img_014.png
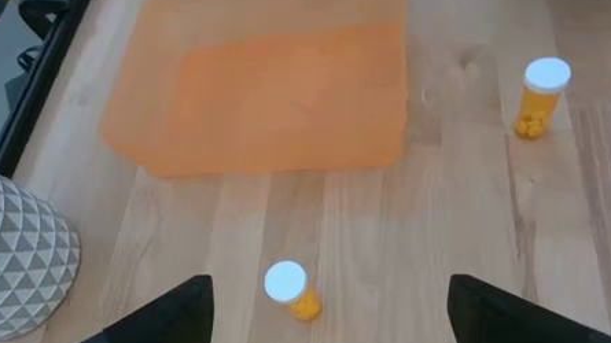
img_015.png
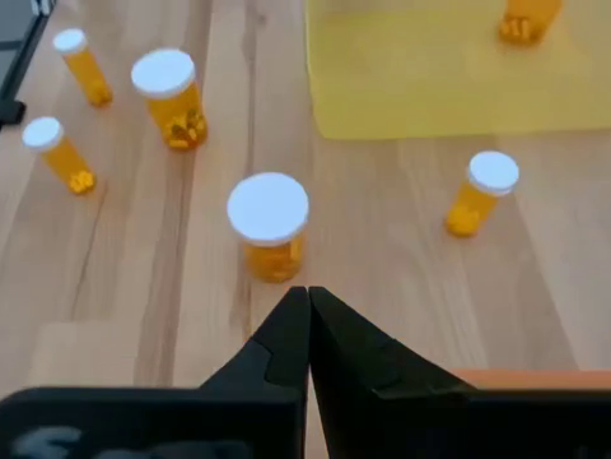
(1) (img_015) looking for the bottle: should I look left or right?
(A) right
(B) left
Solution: B
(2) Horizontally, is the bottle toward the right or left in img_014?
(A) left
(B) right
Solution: B
